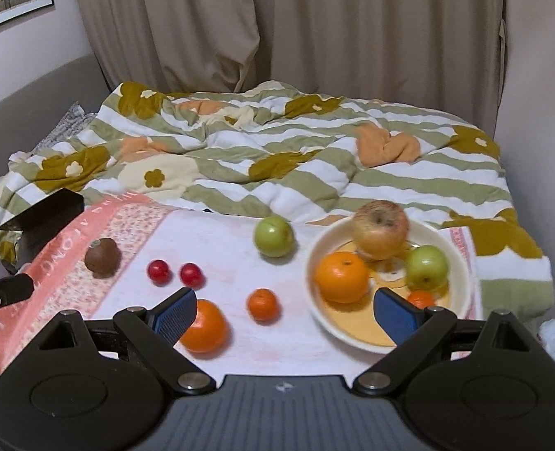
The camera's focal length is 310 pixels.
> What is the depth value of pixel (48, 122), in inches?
Its depth is about 46 inches.
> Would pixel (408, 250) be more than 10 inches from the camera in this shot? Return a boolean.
true
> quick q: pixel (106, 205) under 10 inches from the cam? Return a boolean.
false
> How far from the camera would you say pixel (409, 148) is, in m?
Roughly 0.87 metres.
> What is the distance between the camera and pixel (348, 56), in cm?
123 centimetres from the camera.
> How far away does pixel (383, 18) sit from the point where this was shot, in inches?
Somewhere near 41 inches.
